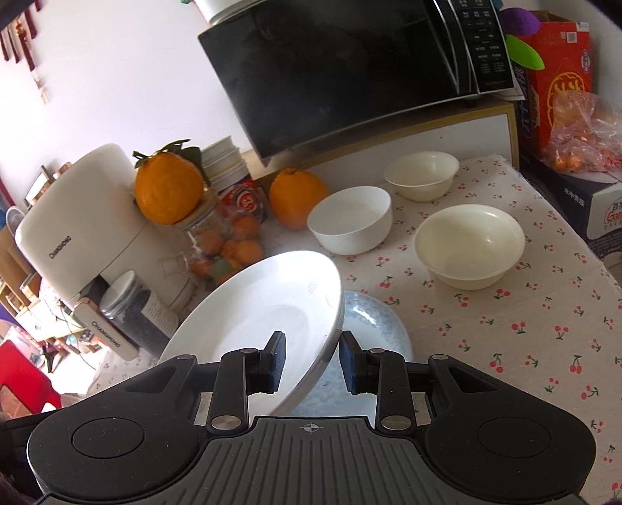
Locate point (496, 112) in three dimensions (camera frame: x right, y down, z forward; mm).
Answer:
(327, -276, 384)

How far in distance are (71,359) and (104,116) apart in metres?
1.339

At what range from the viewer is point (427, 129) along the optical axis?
426 millimetres

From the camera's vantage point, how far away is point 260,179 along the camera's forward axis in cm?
50.3

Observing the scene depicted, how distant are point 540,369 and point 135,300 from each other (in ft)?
1.394

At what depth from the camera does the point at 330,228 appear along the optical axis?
390mm

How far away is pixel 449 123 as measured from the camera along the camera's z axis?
16.22 inches

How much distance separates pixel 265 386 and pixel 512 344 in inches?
8.44

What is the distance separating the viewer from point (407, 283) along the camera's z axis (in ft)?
0.975

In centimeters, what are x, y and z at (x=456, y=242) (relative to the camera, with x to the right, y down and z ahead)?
(16.1, -2.9, 29.5)

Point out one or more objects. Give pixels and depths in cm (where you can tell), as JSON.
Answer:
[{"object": "white plate", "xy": [267, 310], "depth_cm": 20.7}, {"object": "white bowl", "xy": [349, 221], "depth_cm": 40.0}, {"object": "blue-patterned plate", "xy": [373, 329], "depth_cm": 24.7}, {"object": "red box", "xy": [559, 78]}]

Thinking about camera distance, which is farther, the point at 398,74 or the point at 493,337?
the point at 398,74

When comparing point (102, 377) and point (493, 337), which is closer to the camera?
point (493, 337)

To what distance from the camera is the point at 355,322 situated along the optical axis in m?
0.266

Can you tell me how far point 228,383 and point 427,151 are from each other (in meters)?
0.457

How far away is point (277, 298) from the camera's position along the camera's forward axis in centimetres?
20.7

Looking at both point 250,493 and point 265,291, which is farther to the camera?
point 265,291

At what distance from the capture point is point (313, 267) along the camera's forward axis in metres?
0.192
